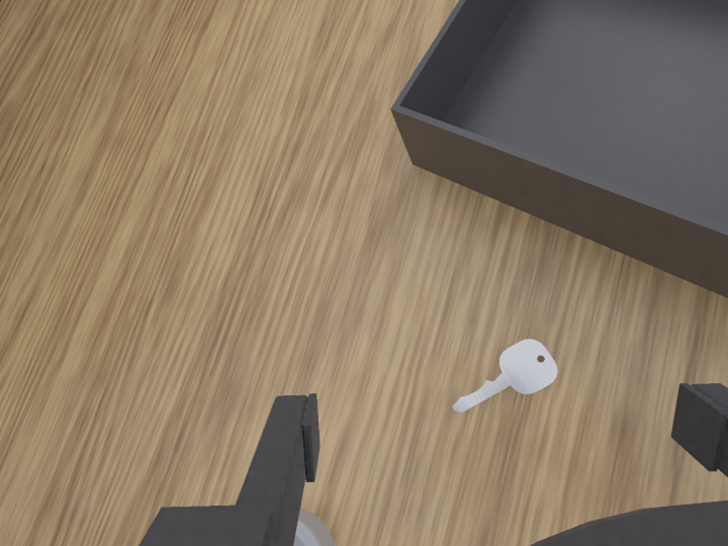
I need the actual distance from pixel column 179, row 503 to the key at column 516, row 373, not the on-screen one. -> Approximately 22.3 cm.
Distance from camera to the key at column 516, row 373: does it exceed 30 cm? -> No.
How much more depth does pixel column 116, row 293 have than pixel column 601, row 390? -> Approximately 11.5 cm.
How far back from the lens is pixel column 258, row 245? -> Approximately 31.4 cm.
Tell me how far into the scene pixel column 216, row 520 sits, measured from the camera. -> Approximately 7.1 cm.
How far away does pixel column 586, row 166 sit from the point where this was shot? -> Approximately 25.7 cm.
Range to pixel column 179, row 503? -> Approximately 27.9 cm.
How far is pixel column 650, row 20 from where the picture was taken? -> Approximately 26.9 cm.
